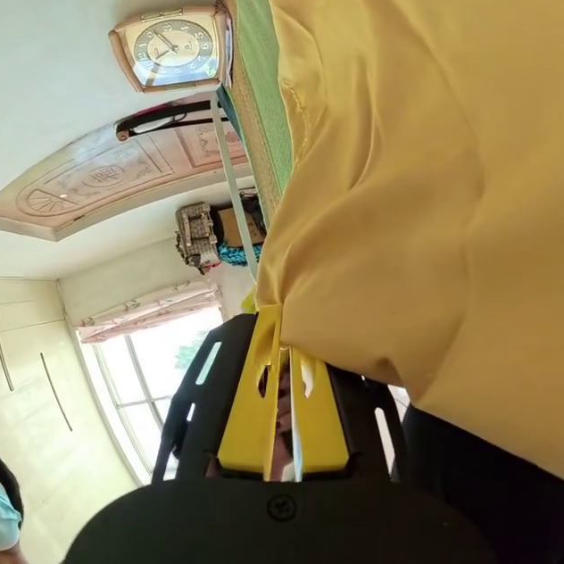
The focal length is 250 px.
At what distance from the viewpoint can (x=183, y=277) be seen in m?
2.665

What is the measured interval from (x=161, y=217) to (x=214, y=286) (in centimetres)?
88.9

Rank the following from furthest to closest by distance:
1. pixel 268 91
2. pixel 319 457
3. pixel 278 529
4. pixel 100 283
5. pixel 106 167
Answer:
pixel 100 283, pixel 106 167, pixel 268 91, pixel 319 457, pixel 278 529

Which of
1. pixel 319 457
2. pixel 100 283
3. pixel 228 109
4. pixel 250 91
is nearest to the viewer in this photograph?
pixel 319 457

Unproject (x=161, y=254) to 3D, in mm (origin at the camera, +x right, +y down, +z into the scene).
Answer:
(-1336, -329, 2633)

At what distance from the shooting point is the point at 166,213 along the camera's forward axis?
6.755 ft

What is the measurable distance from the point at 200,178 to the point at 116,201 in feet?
2.305

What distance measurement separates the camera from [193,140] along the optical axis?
1343 millimetres

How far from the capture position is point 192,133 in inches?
49.92

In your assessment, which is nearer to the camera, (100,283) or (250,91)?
(250,91)

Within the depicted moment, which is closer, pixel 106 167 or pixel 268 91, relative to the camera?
pixel 268 91

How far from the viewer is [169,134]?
120.6 cm

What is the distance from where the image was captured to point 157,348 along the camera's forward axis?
2.804 m

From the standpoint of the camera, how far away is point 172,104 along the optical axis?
2.895ft

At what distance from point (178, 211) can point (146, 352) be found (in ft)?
6.039

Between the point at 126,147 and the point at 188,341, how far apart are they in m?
2.235

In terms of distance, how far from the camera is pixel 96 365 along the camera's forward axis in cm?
268.6

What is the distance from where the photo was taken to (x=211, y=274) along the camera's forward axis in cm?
264.6

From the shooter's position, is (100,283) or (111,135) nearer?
(111,135)

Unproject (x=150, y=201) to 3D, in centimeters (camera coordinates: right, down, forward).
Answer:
(-101.2, -64.8, 176.4)

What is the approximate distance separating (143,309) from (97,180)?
159.5 centimetres

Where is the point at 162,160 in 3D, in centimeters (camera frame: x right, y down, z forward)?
(-76.5, -80.8, 144.6)

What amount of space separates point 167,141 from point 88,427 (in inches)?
130.15
